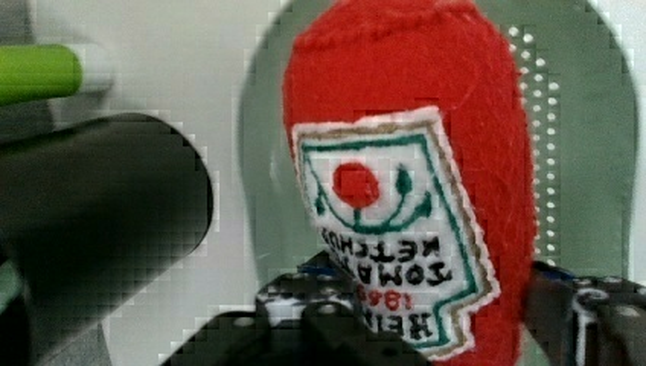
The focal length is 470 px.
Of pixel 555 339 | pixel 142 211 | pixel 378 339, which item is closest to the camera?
pixel 378 339

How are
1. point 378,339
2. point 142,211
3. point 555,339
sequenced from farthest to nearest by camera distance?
1. point 142,211
2. point 555,339
3. point 378,339

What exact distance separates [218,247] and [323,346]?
0.614 feet

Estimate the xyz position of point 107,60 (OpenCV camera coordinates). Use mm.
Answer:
(-124, -66, 262)

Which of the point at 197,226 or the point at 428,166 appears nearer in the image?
the point at 428,166

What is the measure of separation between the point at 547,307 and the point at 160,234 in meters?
0.173

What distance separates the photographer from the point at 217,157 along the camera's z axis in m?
0.264

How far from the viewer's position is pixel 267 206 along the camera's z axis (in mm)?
264

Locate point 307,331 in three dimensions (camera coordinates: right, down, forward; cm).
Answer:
(-0.5, 3.5, 10.6)

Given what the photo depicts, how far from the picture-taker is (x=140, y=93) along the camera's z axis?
0.869 feet

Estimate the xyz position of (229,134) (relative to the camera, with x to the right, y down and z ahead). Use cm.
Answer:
(-5.6, -2.4, 26.1)

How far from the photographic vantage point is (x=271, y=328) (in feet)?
0.364

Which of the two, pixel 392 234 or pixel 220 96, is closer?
pixel 392 234

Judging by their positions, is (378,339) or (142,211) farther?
(142,211)

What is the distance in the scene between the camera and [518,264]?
0.153 metres

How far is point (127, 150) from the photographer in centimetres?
22.5

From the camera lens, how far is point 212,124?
261 mm

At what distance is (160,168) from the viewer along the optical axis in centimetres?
23.4

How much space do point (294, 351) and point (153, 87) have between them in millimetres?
204

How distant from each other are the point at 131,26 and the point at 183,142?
7.0 cm

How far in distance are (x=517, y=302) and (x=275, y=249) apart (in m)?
0.144

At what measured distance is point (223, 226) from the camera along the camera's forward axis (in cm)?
27.0

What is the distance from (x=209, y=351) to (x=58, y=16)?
249 mm
